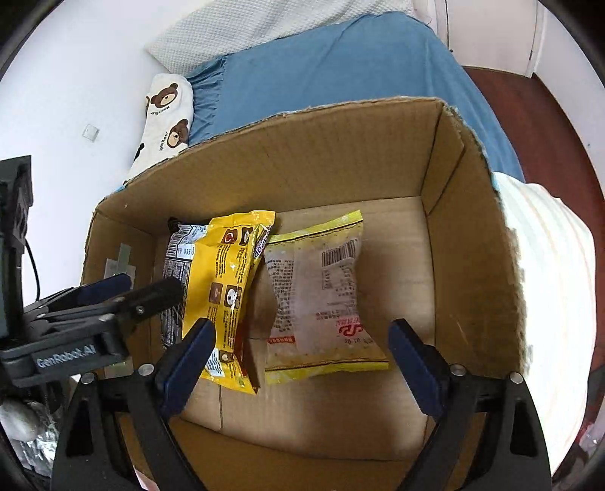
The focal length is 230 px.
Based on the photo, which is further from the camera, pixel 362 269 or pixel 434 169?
pixel 362 269

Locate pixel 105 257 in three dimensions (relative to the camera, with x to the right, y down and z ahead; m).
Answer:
(-0.220, 0.002, 0.195)

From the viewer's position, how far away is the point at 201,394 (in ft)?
0.66

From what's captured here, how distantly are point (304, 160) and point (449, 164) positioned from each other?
9.1 centimetres

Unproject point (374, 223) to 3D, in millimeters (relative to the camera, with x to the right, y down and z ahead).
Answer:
(61, -26, 184)

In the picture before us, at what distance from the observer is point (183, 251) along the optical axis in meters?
0.20

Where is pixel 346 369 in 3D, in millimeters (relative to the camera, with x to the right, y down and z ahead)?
(32, 78, 145)

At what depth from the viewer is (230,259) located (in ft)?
0.60

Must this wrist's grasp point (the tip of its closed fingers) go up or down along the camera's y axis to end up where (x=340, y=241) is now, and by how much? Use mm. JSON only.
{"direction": "up", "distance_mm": 47}

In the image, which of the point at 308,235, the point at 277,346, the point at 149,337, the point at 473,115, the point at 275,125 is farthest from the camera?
the point at 473,115

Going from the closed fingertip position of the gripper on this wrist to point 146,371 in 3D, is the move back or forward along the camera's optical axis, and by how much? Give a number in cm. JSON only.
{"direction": "back", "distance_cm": 6.4}

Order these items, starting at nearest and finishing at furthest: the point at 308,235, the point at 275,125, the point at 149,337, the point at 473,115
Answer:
the point at 275,125
the point at 308,235
the point at 149,337
the point at 473,115

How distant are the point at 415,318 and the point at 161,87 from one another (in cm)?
139.7

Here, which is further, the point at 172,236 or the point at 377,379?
the point at 172,236

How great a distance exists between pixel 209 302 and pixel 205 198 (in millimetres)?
88

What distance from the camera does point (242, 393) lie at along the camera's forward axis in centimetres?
18.8

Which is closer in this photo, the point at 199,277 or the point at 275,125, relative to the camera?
the point at 275,125

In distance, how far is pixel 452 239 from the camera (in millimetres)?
123

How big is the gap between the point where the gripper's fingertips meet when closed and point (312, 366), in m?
0.04

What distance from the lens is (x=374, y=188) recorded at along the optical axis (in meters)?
0.17

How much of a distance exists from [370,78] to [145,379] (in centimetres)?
87.0

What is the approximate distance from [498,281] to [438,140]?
86 mm

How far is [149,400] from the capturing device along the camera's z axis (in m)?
0.05

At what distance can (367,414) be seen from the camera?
0.15 meters

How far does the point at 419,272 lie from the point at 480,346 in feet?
0.28

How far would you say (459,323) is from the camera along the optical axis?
0.11 m

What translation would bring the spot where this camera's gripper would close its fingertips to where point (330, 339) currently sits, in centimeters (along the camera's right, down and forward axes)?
(1.8, 1.7, 1.3)
